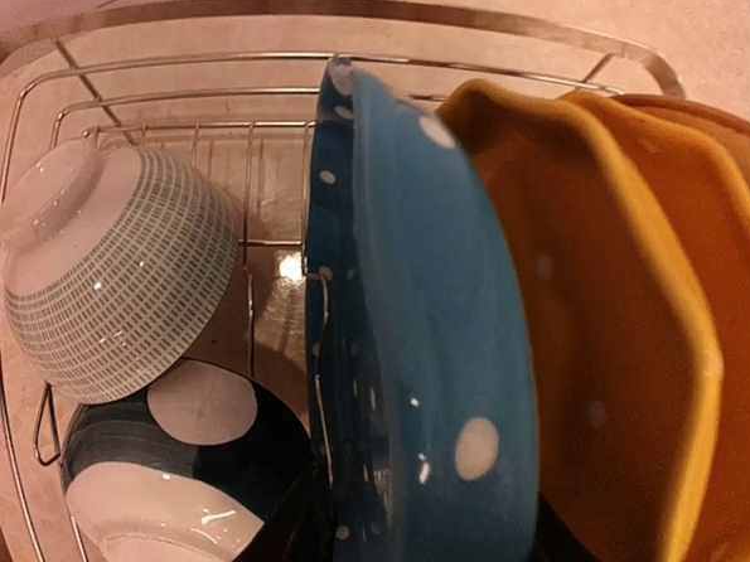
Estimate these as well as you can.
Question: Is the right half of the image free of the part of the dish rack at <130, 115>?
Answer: yes

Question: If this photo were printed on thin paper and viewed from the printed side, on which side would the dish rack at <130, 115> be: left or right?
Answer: left

